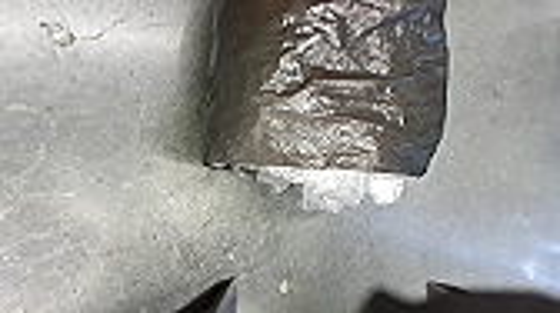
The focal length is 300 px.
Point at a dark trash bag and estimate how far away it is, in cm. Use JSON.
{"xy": [328, 68], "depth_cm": 29.1}
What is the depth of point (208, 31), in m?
0.398
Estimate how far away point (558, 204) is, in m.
1.234
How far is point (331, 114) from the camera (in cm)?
28.9
